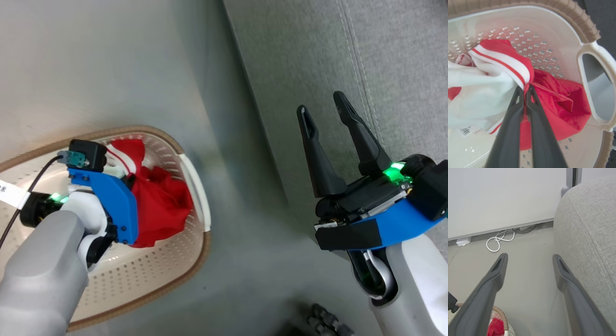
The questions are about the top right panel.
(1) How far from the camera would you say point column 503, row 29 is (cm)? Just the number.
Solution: 12.1
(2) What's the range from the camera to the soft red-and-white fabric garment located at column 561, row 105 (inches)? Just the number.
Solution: 5.2
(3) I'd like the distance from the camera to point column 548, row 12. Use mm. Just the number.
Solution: 93
